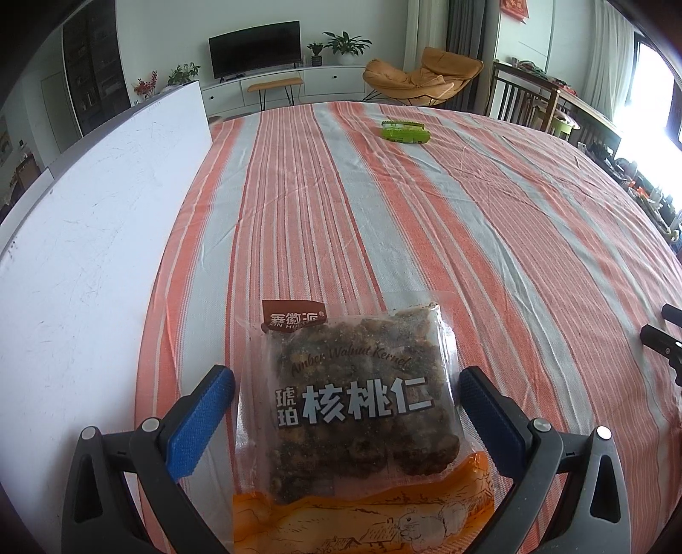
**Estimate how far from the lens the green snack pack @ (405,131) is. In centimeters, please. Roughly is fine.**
25 cm

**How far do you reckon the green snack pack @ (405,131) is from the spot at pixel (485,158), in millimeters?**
100 mm

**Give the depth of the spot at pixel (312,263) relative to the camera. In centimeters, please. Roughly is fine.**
15 cm

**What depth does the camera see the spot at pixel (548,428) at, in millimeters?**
52 mm

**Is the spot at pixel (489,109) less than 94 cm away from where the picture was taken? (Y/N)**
N

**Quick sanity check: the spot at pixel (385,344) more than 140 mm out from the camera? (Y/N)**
N

